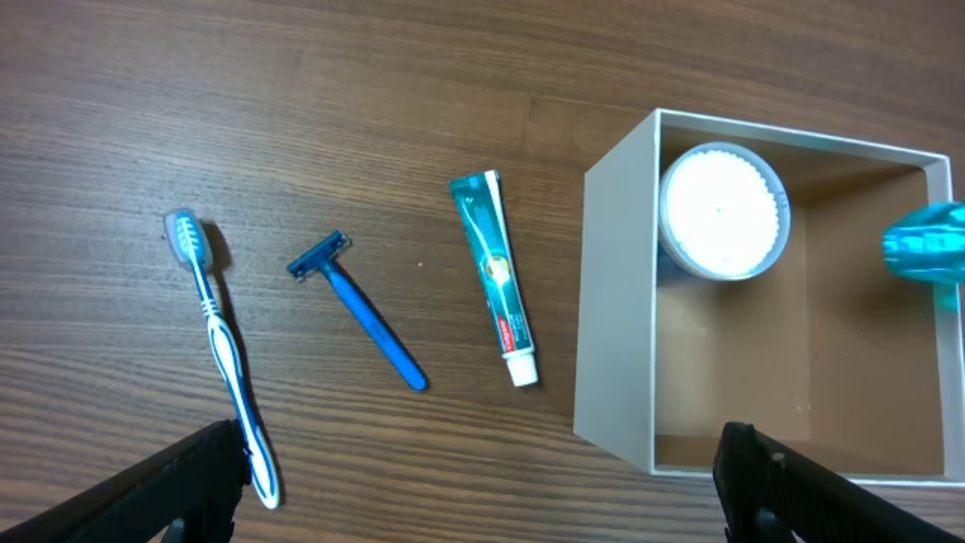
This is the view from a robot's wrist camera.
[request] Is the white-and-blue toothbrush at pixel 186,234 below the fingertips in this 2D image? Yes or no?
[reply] no
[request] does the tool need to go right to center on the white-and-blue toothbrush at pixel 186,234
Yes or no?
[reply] no
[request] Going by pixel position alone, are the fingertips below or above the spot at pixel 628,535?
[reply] above
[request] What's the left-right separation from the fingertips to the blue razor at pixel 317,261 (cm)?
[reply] 10.3 centimeters left
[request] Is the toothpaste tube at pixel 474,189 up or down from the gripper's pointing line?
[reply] down
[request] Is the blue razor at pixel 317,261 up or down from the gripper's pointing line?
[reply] down
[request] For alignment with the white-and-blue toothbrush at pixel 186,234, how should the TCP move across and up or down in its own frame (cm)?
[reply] 17.3 centimeters left and 3.3 centimeters down
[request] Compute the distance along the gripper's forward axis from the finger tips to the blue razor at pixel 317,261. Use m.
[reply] 0.206 meters
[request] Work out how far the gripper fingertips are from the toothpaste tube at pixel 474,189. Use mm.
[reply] 252 millimeters
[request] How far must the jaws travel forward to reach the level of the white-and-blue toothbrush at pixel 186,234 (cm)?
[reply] 19.4 centimeters
